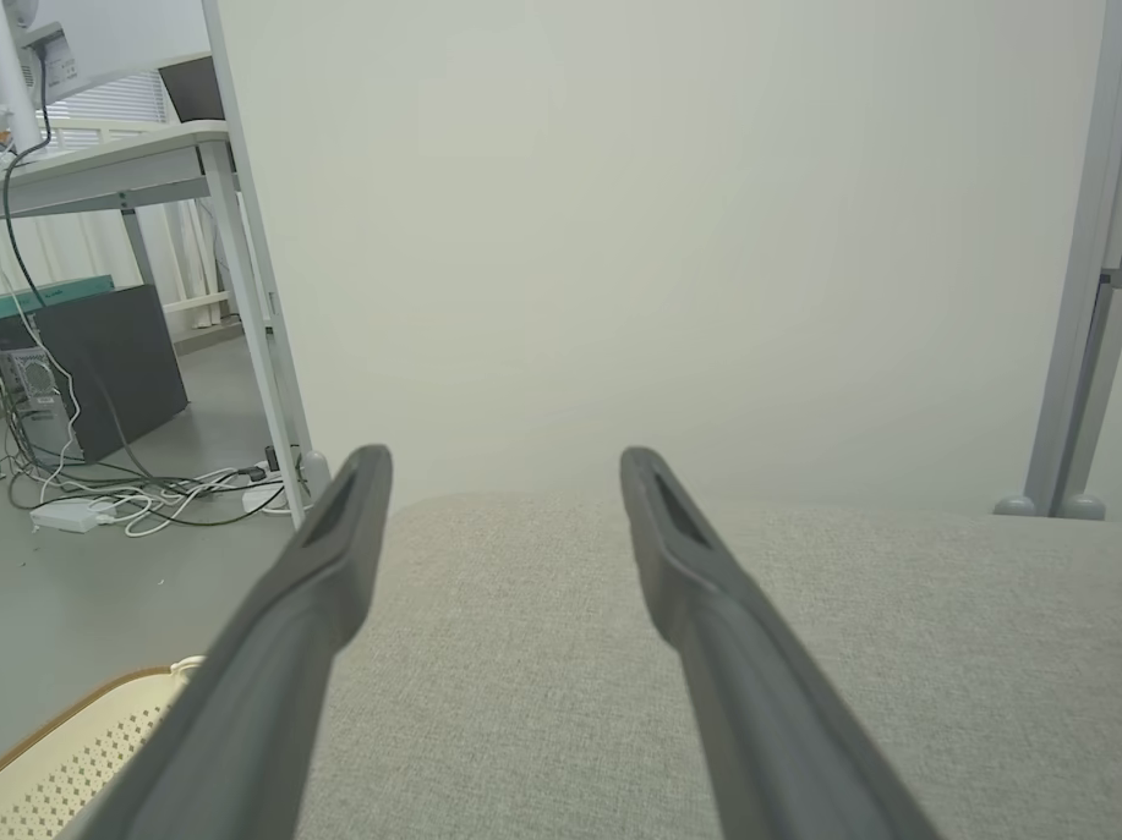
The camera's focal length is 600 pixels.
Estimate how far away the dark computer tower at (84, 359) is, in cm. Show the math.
Physical size ≈ 45.1 cm
Edge pixels: (68, 300), (111, 451)
Apparent size = sqrt((111 - 68)^2 + (451 - 300)^2) = 157 px
Depth = focal length * physical size / apparent size = 600 * 45.1 / 157 = 172.4 cm
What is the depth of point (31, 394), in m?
1.654
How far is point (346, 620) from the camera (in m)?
0.080
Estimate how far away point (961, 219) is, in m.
0.598
